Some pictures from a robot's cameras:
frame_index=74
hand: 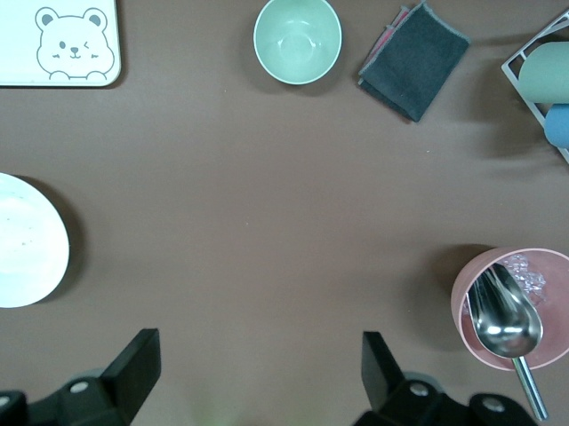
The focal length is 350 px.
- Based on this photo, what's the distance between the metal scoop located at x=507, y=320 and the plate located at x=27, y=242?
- 30.9 inches
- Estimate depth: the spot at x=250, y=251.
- 22.9 inches
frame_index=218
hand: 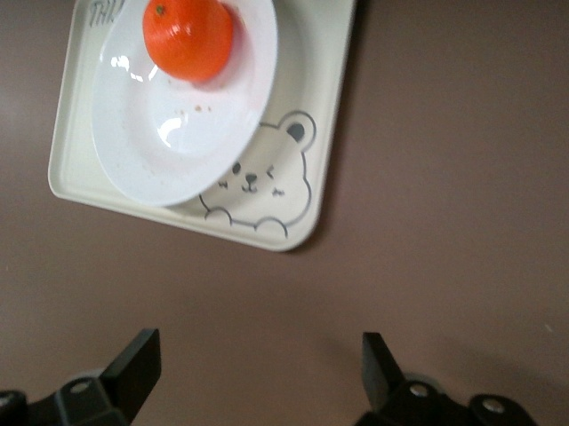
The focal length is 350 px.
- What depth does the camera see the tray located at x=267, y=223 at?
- 11.1 inches
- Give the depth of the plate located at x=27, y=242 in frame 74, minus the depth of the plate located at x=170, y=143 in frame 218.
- 8.8 inches
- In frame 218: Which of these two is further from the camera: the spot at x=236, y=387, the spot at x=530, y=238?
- the spot at x=236, y=387
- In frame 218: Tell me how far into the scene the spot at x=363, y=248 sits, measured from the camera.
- 9.7 inches
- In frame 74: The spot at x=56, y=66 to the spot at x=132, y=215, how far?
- 9.9 inches
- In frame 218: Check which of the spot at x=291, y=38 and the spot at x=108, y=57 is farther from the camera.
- the spot at x=108, y=57
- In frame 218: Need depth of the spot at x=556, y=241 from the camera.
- 7.6 inches
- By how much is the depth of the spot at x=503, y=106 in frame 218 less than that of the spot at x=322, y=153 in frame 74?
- 13.4 inches
